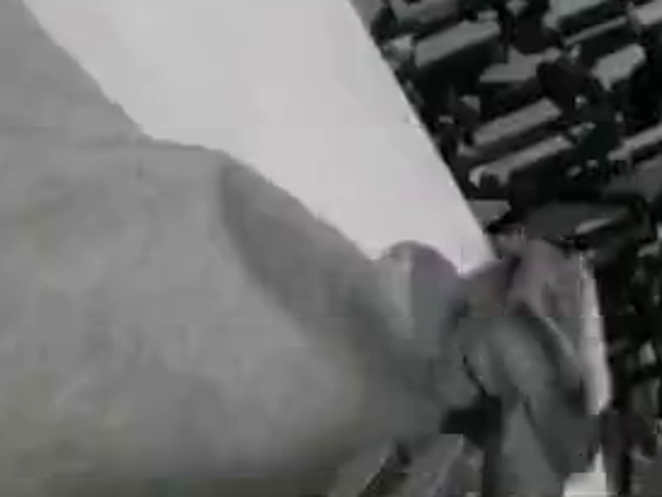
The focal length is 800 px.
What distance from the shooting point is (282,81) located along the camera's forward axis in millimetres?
415

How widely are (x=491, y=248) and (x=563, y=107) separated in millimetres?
614

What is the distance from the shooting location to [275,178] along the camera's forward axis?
369 mm

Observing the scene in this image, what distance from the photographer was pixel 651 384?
1466 millimetres

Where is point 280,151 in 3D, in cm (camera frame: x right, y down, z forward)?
(-2.2, -4.5, 38.4)

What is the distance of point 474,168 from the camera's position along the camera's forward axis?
124.9cm

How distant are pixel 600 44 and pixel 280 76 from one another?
0.834m

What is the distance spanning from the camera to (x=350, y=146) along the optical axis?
0.466 m

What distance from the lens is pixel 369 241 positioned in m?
0.441

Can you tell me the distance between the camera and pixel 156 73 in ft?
1.035

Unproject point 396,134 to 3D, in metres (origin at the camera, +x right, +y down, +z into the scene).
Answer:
(0.046, -0.078, 0.554)

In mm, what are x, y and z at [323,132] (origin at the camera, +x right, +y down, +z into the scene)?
(-2, -63, 441)

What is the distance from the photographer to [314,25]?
482 millimetres

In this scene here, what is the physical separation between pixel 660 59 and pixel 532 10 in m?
0.265

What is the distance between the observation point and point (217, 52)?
1.194ft
